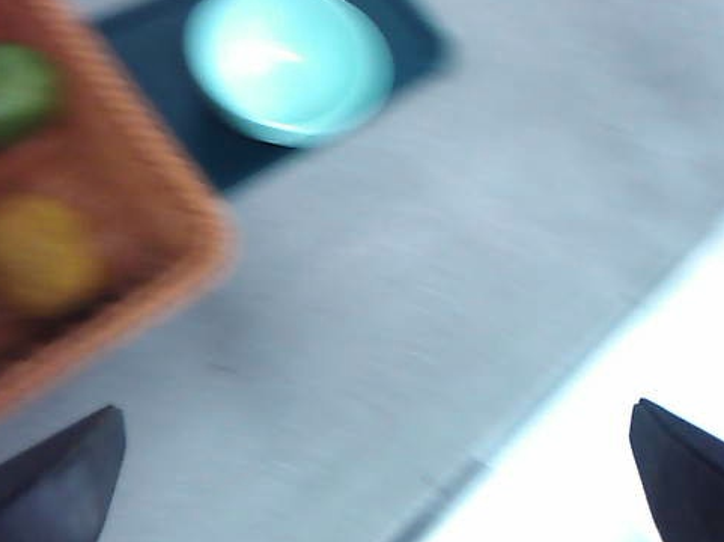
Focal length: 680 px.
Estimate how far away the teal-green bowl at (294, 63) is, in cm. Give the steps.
Actual span ≈ 16.1 cm
Opposite edges: (183, 43), (391, 85)
Span in the image = √((391 − 183)² + (85 − 43)²) = 212 px
Distance = focal length × actual span / span in the image = 680 × 16.1 / 212 = 51.6 cm
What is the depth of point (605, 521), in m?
0.461
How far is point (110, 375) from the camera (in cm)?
41.0
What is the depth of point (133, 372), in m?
0.414
